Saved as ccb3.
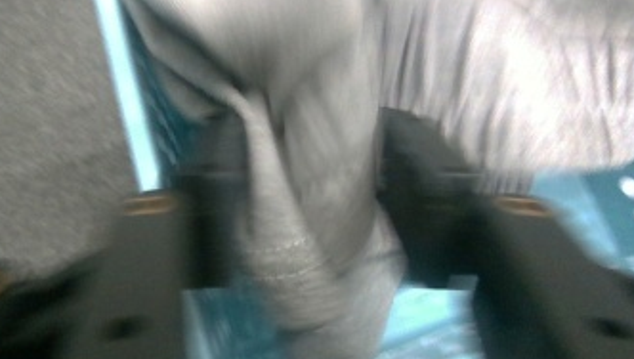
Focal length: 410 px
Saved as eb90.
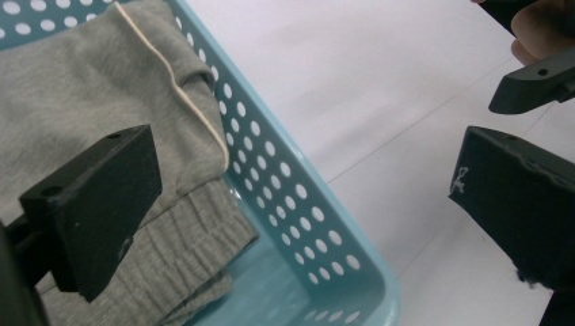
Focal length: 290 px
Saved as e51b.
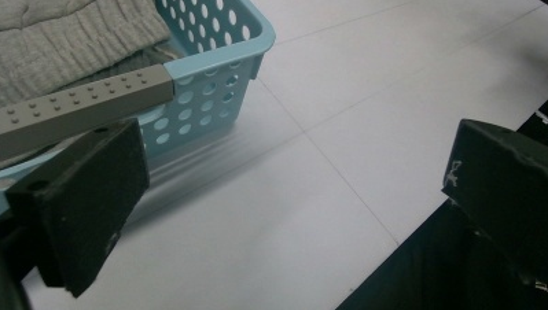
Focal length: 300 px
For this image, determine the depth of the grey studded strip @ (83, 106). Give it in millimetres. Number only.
110

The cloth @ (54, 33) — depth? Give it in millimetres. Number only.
170

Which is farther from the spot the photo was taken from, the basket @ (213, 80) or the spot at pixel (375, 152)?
spot at pixel (375, 152)

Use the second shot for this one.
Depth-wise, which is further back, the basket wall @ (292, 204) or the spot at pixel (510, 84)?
basket wall @ (292, 204)

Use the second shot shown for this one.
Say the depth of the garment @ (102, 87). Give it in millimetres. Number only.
180

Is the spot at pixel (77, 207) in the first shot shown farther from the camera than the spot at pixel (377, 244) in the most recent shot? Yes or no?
yes

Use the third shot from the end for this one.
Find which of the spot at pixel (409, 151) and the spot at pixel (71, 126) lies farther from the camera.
spot at pixel (71, 126)

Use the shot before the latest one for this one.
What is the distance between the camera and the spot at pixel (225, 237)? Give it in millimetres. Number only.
154

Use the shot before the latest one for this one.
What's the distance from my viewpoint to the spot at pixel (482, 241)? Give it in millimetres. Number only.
274

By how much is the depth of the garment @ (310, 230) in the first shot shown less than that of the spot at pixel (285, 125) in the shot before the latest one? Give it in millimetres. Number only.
162

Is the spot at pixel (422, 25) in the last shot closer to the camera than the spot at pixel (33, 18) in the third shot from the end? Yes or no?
yes

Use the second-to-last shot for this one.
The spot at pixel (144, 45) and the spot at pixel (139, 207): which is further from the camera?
spot at pixel (144, 45)

